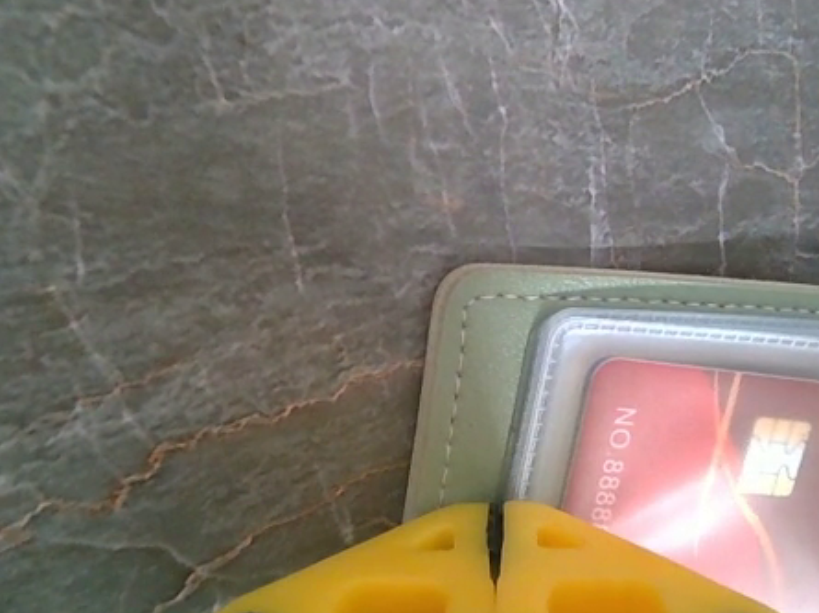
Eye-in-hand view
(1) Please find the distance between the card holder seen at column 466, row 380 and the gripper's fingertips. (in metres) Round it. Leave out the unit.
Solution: 0.02
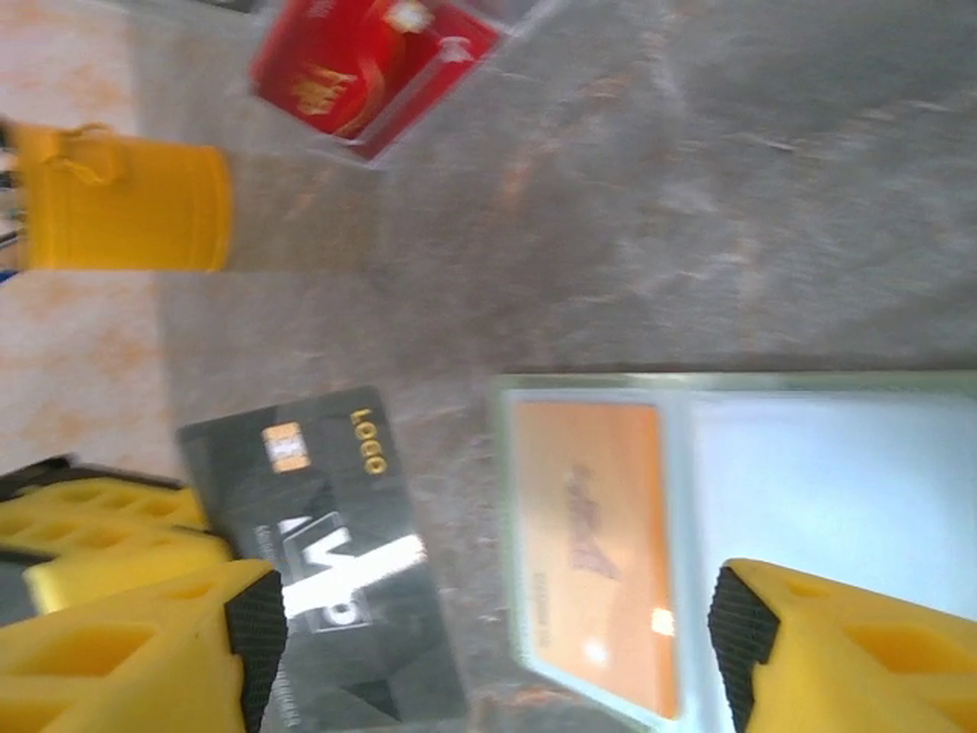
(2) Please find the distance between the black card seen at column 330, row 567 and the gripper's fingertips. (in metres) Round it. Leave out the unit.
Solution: 0.07
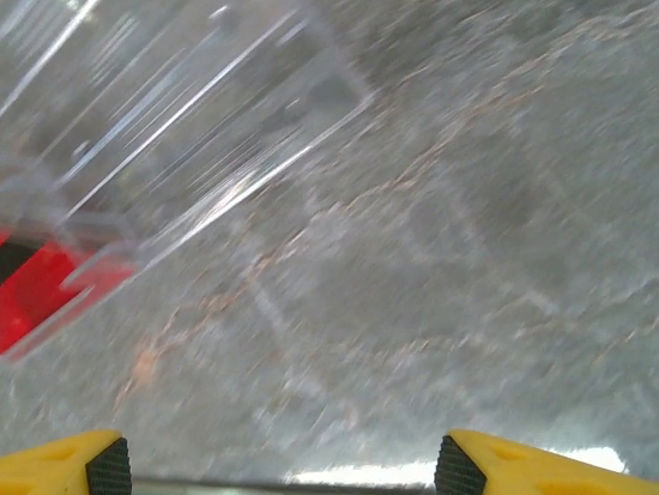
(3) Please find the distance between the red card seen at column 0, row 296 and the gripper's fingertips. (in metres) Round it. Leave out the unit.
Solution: 0.12
